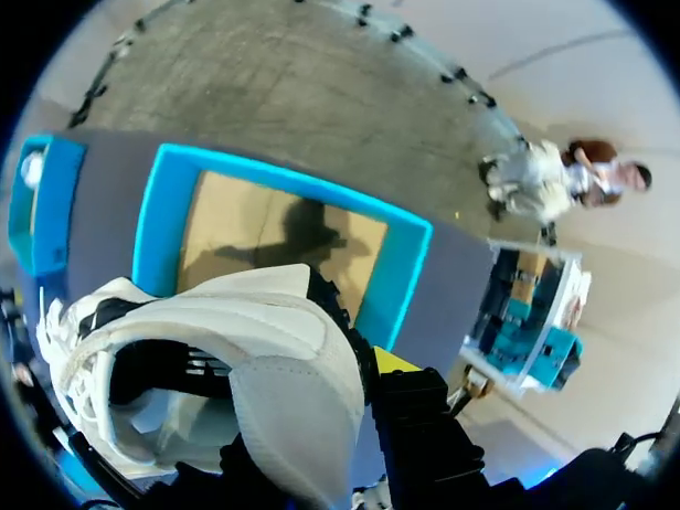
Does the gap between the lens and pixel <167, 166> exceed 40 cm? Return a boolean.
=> False
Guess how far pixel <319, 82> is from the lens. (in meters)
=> About 1.039 m.
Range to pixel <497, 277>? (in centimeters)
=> About 120.4 cm.
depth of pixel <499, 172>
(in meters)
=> About 1.184 m.
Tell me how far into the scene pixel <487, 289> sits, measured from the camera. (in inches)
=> About 50.2 in.
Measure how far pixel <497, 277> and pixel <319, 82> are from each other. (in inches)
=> About 61.9 in.
